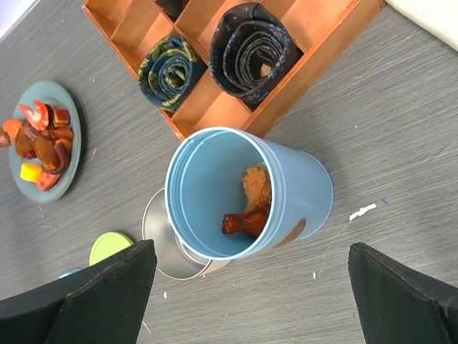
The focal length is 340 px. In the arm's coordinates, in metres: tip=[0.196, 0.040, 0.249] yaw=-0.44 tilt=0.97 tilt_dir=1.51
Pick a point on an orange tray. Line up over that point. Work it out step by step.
Orange tray: at (320, 21)
Spot straight below the gripper: (359, 224)
Gap right in the image ≈ -0.040 m
Gap up in the image ≈ 0.226 m
Image right, in the arm's axes = (cos(yaw), sin(yaw)) = (cos(-0.44), sin(-0.44)) = (0.905, -0.426)
Image up, in the arm's axes = (-sin(yaw), cos(yaw)) = (0.426, 0.905)
Move = gap right × image right + gap up × image up = -0.040 × (0.905, -0.426) + 0.226 × (0.426, 0.905) = (0.060, 0.222) m
New position = tip + move = (0.196, 0.040) + (0.060, 0.222) = (0.256, 0.262) m
Distance to move = √(0.060² + 0.222²) = 0.230 m
Lined up before moving (within 0.02 m)? 0.230 ≥ 0.02, so no
